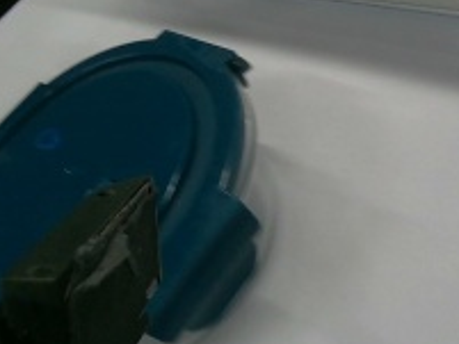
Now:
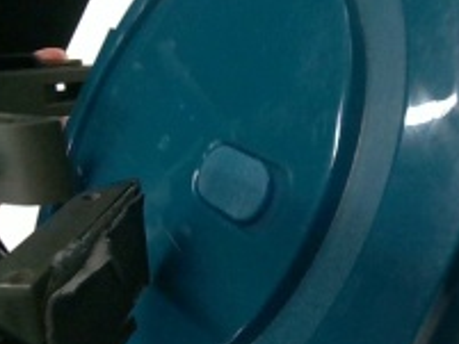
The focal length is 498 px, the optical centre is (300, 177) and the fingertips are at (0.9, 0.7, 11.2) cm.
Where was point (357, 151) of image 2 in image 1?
[179, 200]
